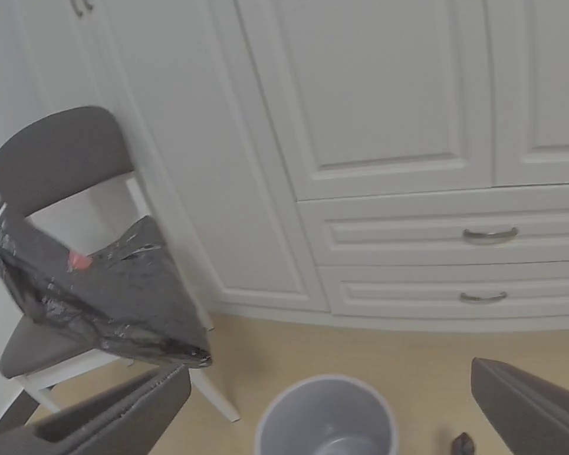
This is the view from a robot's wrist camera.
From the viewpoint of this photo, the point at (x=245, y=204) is 71.9 centimeters away.
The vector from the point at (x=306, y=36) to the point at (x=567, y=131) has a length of 47.1 centimeters.
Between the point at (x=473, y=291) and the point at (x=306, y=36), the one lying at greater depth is the point at (x=473, y=291).
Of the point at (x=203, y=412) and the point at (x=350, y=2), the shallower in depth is the point at (x=350, y=2).
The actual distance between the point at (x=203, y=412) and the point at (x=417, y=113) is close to 89.0 centimeters.
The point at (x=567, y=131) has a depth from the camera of 36.0 centimeters.
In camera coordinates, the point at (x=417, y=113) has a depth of 45.7 centimeters.
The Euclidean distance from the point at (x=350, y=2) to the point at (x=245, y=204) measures 47.5 centimeters.
